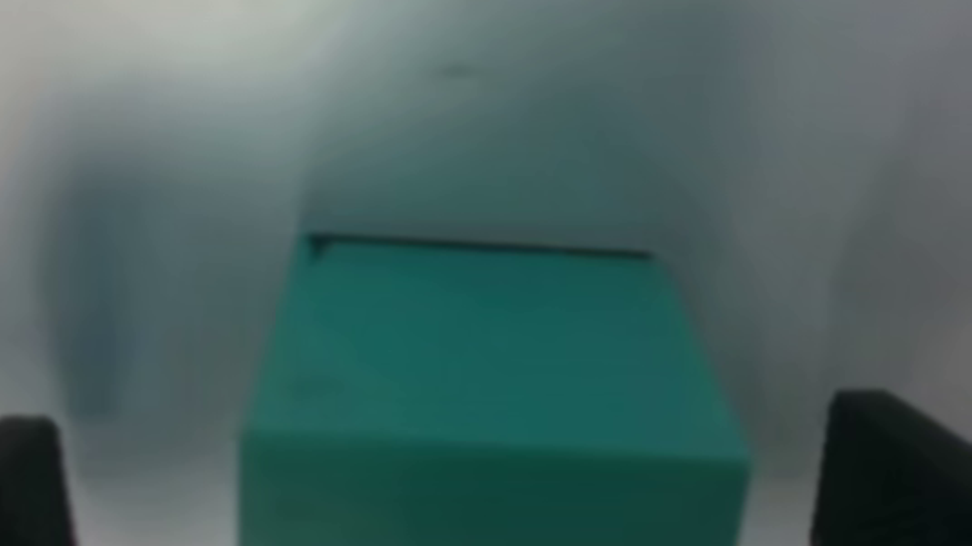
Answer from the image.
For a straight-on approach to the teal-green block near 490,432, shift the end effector 0.4 centimeters right and 1.8 centimeters up.
